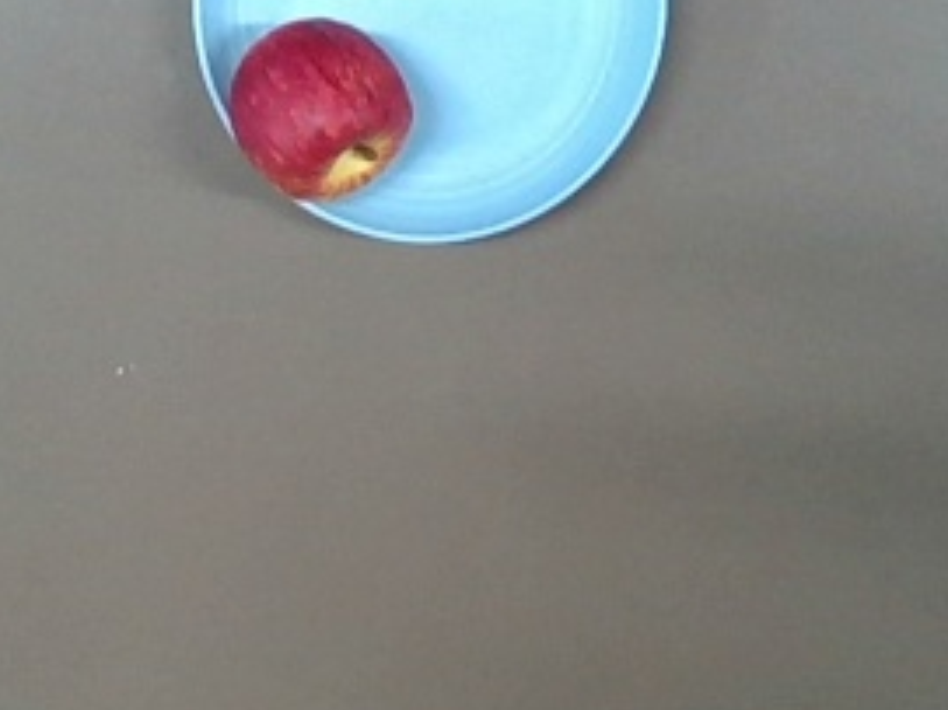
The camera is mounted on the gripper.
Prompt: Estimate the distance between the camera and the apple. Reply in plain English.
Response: Somewhere near 536 millimetres.

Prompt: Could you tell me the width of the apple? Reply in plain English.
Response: Somewhere near 71 millimetres.

